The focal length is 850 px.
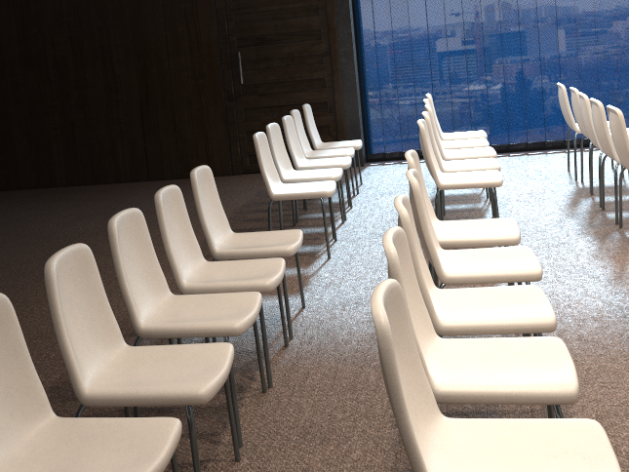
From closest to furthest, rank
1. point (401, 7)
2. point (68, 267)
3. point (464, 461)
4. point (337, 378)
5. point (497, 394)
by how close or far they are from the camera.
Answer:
point (464, 461), point (497, 394), point (68, 267), point (337, 378), point (401, 7)

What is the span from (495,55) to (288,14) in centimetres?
245

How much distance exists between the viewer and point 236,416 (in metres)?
3.40

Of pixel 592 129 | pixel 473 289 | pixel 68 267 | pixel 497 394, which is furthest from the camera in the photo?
pixel 592 129

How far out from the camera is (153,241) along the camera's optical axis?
23.4ft

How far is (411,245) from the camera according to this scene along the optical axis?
10.3ft

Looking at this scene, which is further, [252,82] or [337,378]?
[252,82]

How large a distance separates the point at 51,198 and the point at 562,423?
8412mm

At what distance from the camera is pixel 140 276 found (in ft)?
12.0

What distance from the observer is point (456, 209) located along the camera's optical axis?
730 centimetres

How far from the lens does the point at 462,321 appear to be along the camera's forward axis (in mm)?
3176

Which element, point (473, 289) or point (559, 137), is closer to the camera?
point (473, 289)

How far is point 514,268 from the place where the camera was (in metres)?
3.77

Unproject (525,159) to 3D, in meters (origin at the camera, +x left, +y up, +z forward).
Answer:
(-2.32, 0.85, 9.50)

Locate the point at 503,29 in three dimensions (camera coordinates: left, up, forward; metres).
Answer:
(-2.16, 2.35, 9.65)

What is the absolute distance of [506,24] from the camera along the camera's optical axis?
964cm

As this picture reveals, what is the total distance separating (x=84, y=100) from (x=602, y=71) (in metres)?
6.12

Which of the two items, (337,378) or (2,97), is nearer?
(337,378)

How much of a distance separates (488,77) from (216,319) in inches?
280

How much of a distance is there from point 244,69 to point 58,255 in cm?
741

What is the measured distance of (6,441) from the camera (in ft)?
8.07

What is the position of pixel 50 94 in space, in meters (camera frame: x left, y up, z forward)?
(3.29, 1.75, 10.37)

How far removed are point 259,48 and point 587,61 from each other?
3.74 metres
